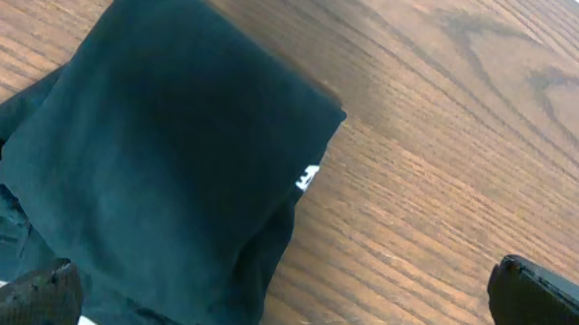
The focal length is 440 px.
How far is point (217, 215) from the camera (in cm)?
23.3
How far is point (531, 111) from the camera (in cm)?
35.2
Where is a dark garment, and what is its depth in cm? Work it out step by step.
Location: (127, 171)
Opposite edges: (3, 104), (292, 222)
Size in the image = √((292 - 3)² + (222 - 104)²) = 312 px
True size ≈ 16.9 cm
Distance from the camera = focal length × true size / size in the image = 440 × 16.9 / 312 = 23.8 cm
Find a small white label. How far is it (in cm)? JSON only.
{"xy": [303, 183], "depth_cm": 26.5}
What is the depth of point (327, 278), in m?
0.275
